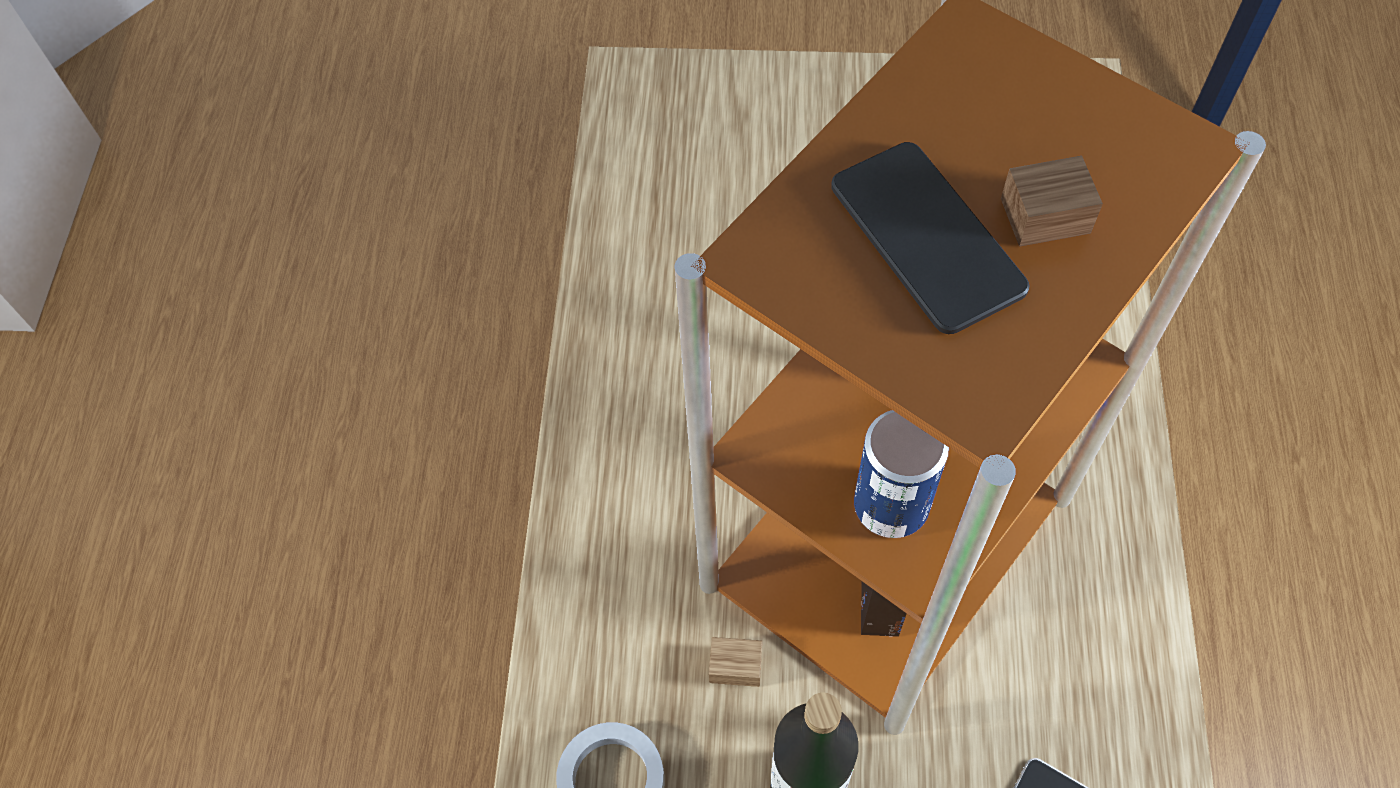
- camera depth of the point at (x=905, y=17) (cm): 289.0
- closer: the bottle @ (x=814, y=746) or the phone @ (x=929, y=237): phone
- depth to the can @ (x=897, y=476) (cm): 102.0
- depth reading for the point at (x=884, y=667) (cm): 138.3
